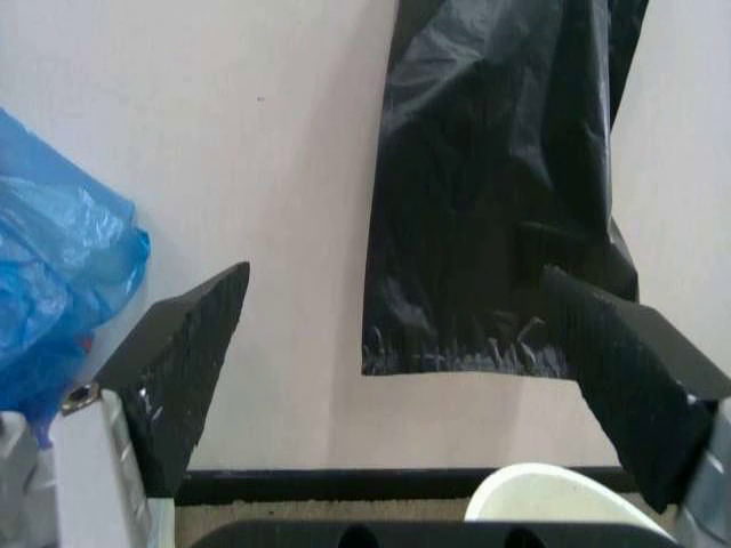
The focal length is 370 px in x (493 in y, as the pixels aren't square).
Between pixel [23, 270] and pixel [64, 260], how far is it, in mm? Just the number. 35
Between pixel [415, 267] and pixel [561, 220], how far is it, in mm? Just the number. 156
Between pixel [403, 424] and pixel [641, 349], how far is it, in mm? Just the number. 582
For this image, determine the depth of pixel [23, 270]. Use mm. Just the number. 339
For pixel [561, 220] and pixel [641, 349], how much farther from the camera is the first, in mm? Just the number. 291
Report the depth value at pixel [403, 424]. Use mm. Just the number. 636
